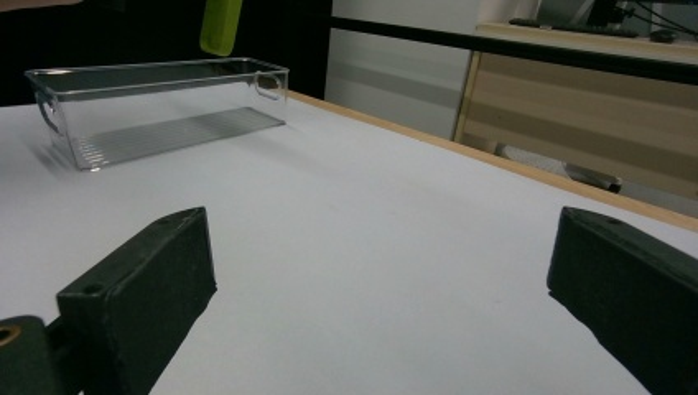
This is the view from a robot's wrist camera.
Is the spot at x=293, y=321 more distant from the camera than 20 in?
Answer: nope
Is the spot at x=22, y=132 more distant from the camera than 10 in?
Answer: yep
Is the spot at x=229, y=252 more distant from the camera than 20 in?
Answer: nope
